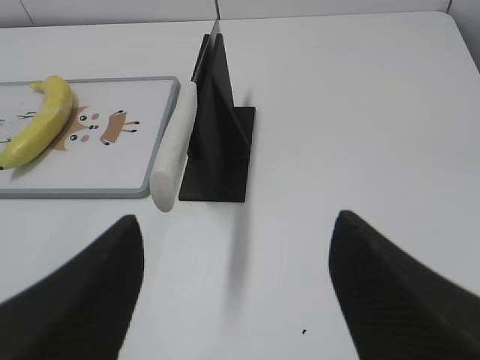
With the gripper as reference, the handle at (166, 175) sits to the left.
Looking down the gripper's axis, the fingertips are behind the handle by 13.9 centimeters.
